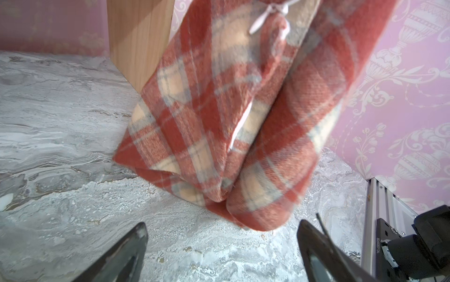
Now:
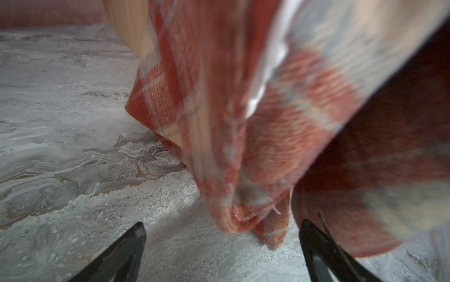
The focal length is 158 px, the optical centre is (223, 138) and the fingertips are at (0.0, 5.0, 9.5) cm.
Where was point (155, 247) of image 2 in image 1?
[144, 217]
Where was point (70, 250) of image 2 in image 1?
[85, 215]
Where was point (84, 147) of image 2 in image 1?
[92, 149]
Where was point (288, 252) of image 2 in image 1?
[233, 225]
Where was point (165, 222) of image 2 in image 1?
[152, 203]
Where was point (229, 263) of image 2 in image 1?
[194, 229]
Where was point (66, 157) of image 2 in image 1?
[79, 155]
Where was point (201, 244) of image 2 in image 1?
[176, 217]
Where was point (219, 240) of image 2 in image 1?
[188, 216]
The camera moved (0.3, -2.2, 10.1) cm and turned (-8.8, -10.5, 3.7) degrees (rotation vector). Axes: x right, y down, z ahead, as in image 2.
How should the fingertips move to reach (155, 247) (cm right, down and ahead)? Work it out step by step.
Match in image 1: (144, 217)
Lens distortion: small
With the camera's turn undone = (144, 217) rotated by (8.8, 10.5, -3.7) degrees = (185, 188)
Parallax in y = 188 - 247 = -59 px
Pixels from centre = 188 - 138 = 50 px
Depth = (focal length × move down - pixels from centre × move ahead) / parallax = (158 × (-2.2) - 50 × 10.1) / (-59) = (-347.6 - 505) / (-59) = -852.6 / (-59) = 14.5 cm
Right of the camera ≈ -6.3 cm
Down from the camera ≈ 9.3 cm
Offset = (right, down, depth) - fingertips = (-6.3, 9.3, 14.5) - (0.0, 5.0, 9.5) = (-6.3, 4.3, 5.0) cm
Between the fingers? no
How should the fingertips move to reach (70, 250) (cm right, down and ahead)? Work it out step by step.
Match in image 1: (85, 215)
Lens distortion: small
With the camera's turn undone = (85, 215) rotated by (8.8, 10.5, -3.7) degrees = (139, 186)
Parallax in x = 139 - 70 = 69 px
Pixels from centre = 139 - 223 = -84 px
Depth = (focal length × move right - pixels from centre × move ahead) / parallax = (158 × 0.3 - (-84) × 10.1) / 69 = (47.4 - (-848.4)) / 69 = 895.8 / 69 = 13.0 cm
Right of the camera ≈ -12.6 cm
Down from the camera ≈ 8.6 cm
Offset = (right, down, depth) - fingertips = (-12.6, 8.6, 13.0) - (0.0, 5.0, 9.5) = (-12.6, 3.6, 3.5) cm
Between the fingers? no
